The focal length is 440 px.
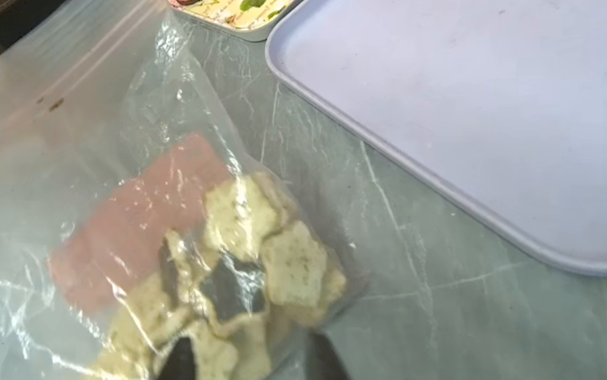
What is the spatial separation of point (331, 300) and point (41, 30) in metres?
0.365

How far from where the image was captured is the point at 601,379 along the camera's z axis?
0.579 feet

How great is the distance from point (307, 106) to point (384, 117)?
0.157 feet

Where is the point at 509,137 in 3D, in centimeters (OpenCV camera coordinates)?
(9.7, -2.5, 22.4)

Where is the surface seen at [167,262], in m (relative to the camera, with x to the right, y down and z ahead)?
(-0.059, 0.028, 0.193)

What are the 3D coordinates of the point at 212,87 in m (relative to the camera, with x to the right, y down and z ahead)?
(-0.064, -0.066, 0.294)

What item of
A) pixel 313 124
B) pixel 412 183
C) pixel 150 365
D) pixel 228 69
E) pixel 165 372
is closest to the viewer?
pixel 165 372

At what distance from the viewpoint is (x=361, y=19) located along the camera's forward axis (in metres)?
0.288

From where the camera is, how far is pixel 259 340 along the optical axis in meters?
0.185

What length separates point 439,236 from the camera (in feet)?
0.694

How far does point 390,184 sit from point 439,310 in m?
0.058

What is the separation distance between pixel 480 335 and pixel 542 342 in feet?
0.067

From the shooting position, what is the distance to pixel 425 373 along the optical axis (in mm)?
188

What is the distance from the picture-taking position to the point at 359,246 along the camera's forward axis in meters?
0.218

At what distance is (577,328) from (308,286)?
0.320ft

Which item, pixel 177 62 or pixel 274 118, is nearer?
pixel 274 118

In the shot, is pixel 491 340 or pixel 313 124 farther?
pixel 313 124

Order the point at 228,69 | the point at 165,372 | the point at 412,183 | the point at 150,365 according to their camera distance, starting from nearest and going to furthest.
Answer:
the point at 165,372, the point at 150,365, the point at 412,183, the point at 228,69

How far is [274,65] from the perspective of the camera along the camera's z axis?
27.8 centimetres

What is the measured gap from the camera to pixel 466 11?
0.270 metres

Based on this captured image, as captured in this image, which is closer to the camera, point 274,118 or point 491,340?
point 491,340

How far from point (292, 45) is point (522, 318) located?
7.51 inches

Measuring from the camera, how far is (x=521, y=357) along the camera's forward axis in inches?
7.25
